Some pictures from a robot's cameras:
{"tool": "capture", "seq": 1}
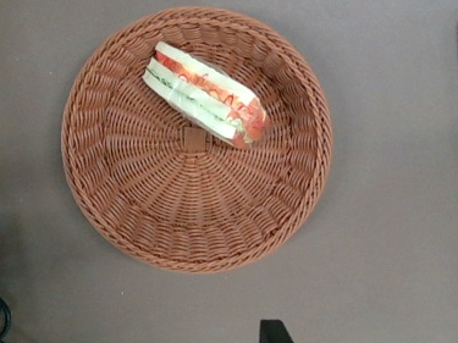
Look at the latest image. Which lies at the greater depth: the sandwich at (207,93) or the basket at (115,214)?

Probably the basket.

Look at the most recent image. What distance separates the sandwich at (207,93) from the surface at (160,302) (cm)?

approx 29.5 centimetres

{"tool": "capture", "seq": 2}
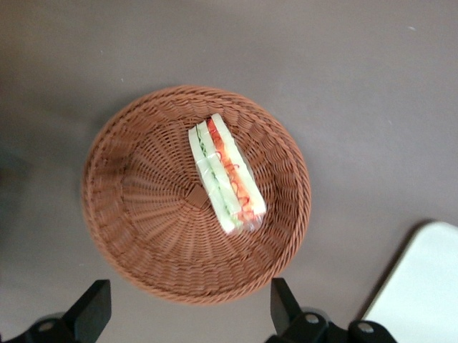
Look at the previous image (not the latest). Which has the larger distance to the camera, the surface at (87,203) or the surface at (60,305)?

The surface at (60,305), I'd say.

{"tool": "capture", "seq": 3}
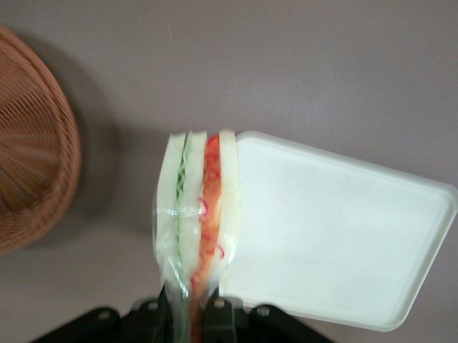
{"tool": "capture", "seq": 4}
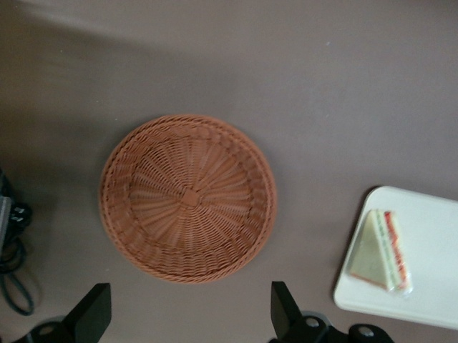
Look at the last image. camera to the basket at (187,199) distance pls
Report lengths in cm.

It's about 49.5 centimetres away.

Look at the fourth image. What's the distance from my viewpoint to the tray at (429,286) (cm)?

Estimated at 57.2 centimetres.

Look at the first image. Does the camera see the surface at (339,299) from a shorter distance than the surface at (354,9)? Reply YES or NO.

NO

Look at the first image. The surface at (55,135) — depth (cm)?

It's roughly 55.3 centimetres from the lens.

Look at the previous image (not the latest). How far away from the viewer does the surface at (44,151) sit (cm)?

36.5 centimetres, roughly.

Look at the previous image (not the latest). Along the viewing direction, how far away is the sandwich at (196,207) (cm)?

Roughly 14.5 centimetres from the viewpoint.

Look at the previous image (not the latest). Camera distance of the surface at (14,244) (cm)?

Roughly 35.4 centimetres.

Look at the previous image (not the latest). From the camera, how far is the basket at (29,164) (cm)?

Close to 36.8 centimetres.

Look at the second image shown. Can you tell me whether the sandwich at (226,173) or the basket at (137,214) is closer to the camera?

The sandwich.

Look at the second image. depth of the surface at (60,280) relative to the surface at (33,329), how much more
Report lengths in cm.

That's about 33.5 centimetres.

